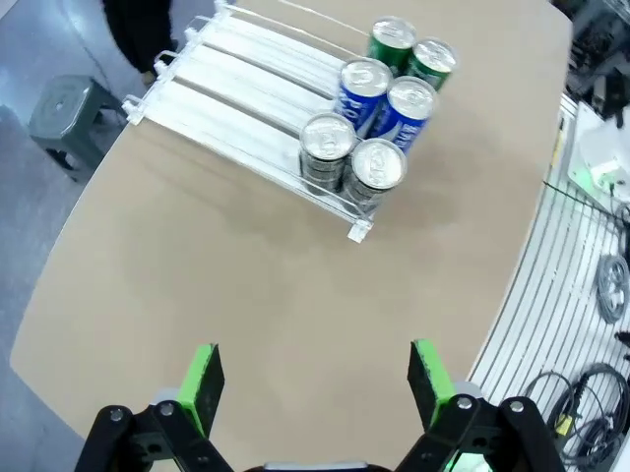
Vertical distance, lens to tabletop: 43.7 centimeters.
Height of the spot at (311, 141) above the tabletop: 12.4 centimeters.
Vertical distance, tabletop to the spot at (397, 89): 14.3 centimeters.
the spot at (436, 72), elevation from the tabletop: 13.9 centimeters.
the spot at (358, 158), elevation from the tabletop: 12.3 centimeters.
